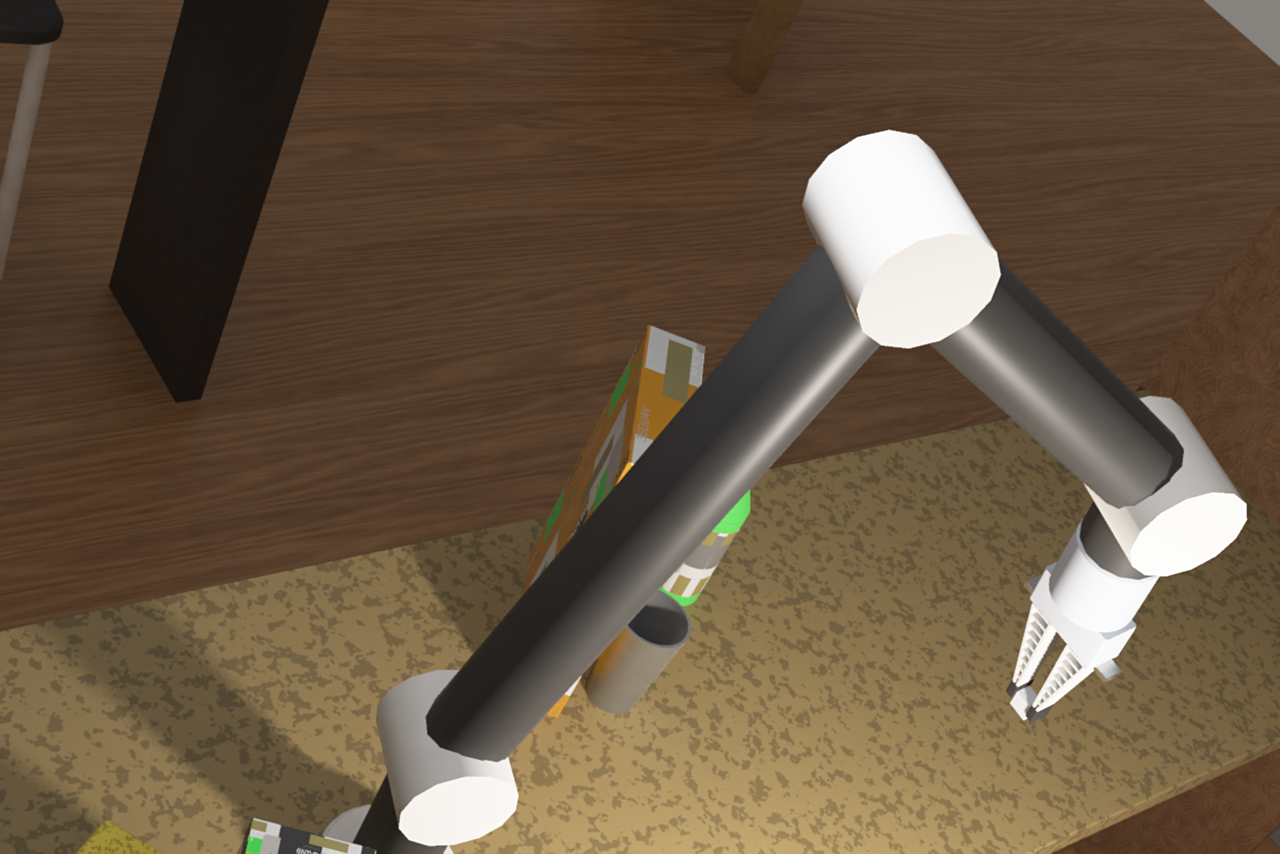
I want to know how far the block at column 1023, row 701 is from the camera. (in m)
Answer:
1.53 m
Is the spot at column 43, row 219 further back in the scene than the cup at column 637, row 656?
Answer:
Yes
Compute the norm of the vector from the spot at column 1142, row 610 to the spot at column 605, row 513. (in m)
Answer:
1.13 m
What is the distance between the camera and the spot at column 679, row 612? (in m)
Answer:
1.67 m
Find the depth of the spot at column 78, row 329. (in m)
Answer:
2.71 m
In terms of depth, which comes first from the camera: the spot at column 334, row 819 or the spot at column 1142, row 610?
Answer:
The spot at column 334, row 819
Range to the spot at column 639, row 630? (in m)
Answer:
1.70 m
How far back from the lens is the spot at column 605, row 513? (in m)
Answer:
1.20 m
